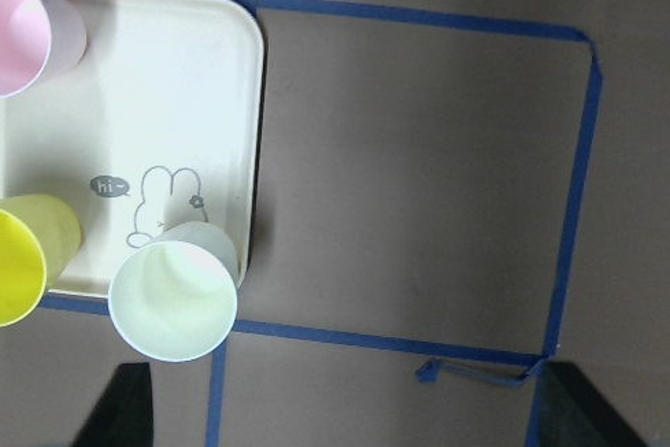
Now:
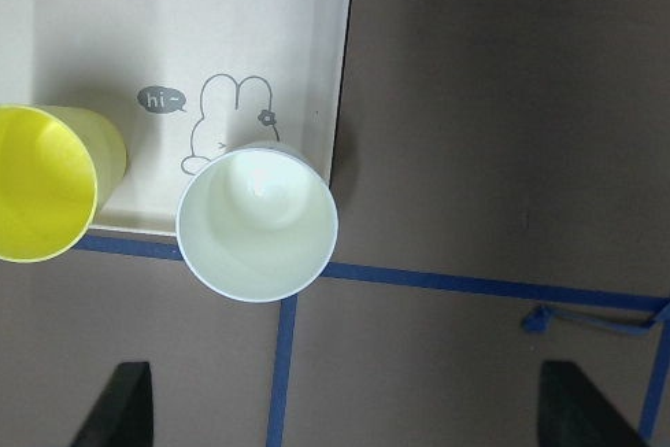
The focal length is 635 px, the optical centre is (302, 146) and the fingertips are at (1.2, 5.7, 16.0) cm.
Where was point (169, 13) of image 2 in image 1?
[114, 117]
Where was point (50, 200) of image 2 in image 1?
[13, 275]
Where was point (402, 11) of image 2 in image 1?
[305, 117]
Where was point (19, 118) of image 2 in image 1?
out of view
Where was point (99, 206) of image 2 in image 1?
[53, 278]
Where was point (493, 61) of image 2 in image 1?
[385, 157]
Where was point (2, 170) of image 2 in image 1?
out of view
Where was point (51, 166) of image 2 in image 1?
[14, 247]
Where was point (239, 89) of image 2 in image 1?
[173, 179]
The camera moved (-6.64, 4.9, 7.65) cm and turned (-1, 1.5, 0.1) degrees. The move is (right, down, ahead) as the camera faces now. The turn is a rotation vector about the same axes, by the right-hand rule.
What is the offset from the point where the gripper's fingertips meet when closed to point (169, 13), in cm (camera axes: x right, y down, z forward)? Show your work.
Same point in image 1: (114, 117)
Lens distortion: small
With the camera's turn undone = (114, 117) rotated by (1, -1.5, -0.1) degrees = (96, 106)
Shift in y = 106 - 13 = 93 px
Pixels from centre = 106 - 146 = -40 px
Depth = (focal length * move down - pixels from centre * move ahead) / shift = (635 * 4.9 - (-40) * 7.65) / 93 = (3111.5 - (-306)) / 93 = 3417.5 / 93 = 36.7 cm
Right of the camera = (x - centre x) * depth / focal length = (169 - 302) * 36.7 / 635 = -7.7 cm
Down from the camera = (y - centre y) * depth / focal length = (13 - 146) * 36.7 / 635 = -7.7 cm
From the fingertips = (right, down, depth) - fingertips = (-7.7, -7.7, 36.7) - (1.2, 5.7, 16.0) = (-8.9, -13.4, 20.7) cm
Would closing now pinch that exact spot? no
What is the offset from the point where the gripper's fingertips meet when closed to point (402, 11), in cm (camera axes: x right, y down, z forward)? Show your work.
Same point in image 1: (305, 117)
Lens distortion: small
With the camera's turn undone = (305, 117) rotated by (1, -1.5, -0.1) degrees = (288, 106)
Shift in x = 288 - 402 = -114 px
Pixels from centre = 288 - 302 = -14 px
Depth = (focal length * move right - pixels from centre * move ahead) / shift = (635 * (-6.64) - (-14) * 7.65) / (-114) = (-4216.4 - (-107.1)) / (-114) = -4109.3 / (-114) = 36.0 cm
Right of the camera = (x - centre x) * depth / focal length = (402 - 302) * 36.0 / 635 = 5.7 cm
Down from the camera = (y - centre y) * depth / focal length = (11 - 146) * 36.0 / 635 = -7.7 cm
From the fingertips = (right, down, depth) - fingertips = (5.7, -7.7, 36.0) - (1.2, 5.7, 16.0) = (4.5, -13.4, 20.0) cm
Would closing now pinch that exact spot? no
